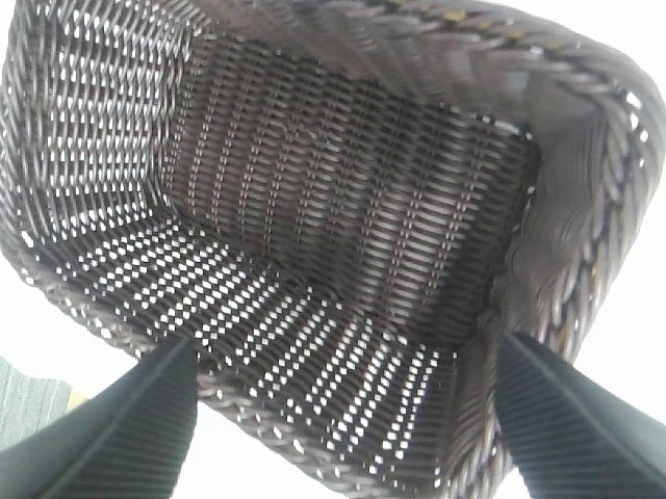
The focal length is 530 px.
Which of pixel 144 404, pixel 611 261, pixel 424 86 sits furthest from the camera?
pixel 424 86

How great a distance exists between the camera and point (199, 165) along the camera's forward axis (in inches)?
13.35

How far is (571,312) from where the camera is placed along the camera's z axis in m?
0.171

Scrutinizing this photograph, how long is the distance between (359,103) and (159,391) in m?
0.232

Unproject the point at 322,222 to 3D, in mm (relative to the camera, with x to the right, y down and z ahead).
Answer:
(-9, -9, 316)

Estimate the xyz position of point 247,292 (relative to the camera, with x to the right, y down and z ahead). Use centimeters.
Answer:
(-5.2, 3.2, 30.8)

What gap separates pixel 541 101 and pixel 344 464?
16.3 centimetres

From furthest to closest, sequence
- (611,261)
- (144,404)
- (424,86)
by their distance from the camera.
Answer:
1. (424,86)
2. (611,261)
3. (144,404)

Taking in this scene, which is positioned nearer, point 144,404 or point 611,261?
point 144,404

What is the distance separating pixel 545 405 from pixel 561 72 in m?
0.113

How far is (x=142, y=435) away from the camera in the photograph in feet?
0.302

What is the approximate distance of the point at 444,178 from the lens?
0.288 m

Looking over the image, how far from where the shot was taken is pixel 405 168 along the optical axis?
0.296 meters

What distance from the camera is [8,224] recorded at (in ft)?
0.949

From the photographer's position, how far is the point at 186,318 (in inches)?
11.04

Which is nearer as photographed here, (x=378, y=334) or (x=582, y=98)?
(x=582, y=98)

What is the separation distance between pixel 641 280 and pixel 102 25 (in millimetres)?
302

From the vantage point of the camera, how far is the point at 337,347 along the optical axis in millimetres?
286

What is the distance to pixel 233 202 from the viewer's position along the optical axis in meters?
0.332

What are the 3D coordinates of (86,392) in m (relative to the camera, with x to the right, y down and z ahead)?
(-0.196, 0.122, 0.424)

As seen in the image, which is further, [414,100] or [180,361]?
[414,100]

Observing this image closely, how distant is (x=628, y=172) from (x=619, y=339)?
0.450 ft

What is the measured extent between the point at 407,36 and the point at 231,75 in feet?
0.526
